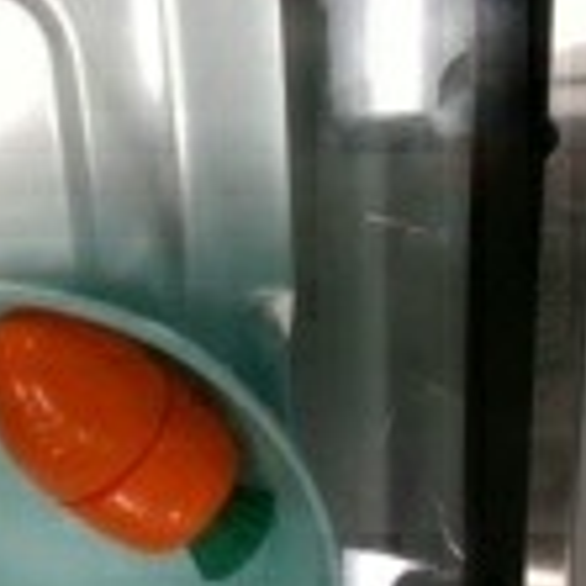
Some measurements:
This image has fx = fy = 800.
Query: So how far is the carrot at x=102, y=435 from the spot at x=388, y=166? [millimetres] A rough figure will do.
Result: 97 millimeters
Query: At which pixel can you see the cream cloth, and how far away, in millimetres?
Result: I can't answer that: there isn't a cream cloth in the photo.
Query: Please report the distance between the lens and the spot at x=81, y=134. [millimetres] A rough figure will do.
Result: 177 millimeters
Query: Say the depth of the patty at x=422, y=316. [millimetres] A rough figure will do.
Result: This image doesn't seem to have a patty in it.
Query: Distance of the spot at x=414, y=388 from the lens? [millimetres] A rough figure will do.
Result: 211 millimeters
